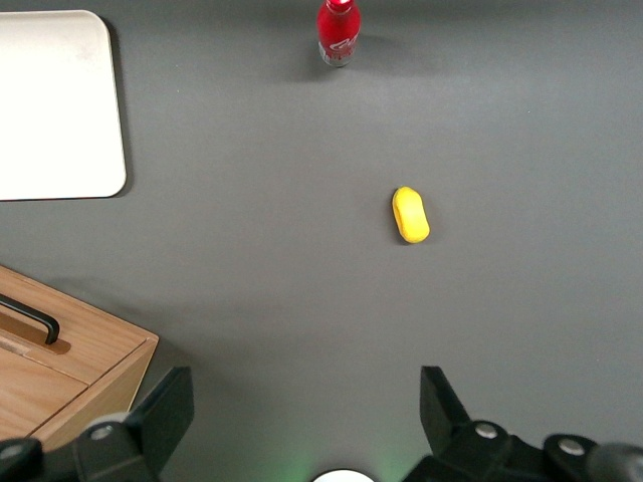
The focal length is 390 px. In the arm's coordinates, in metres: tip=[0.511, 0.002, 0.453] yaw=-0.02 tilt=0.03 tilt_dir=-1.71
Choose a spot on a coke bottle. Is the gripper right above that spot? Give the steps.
Coke bottle: pixel (339, 30)
Going straight down, the gripper lands at: (322, 230)
Gap right in the picture ≈ 0.027 m
Gap up in the picture ≈ 0.244 m
Picture right, in the arm's axes = (cos(yaw), sin(yaw)) = (cos(-0.02), sin(-0.02)) = (1.000, -0.020)
Picture up, in the arm's axes = (-sin(yaw), cos(yaw)) = (0.020, 1.000)
Move = gap right × picture right + gap up × picture up = 0.027 × (1.000, -0.020) + 0.244 × (0.020, 1.000) = (0.032, 0.243) m
Goal = tip + move = (0.511, 0.002) + (0.032, 0.243) = (0.543, 0.245) m
Length of the move = √(0.032² + 0.243²) = 0.245 m
Lined up (within 0.02 m)? 0.245 ≥ 0.02, so no
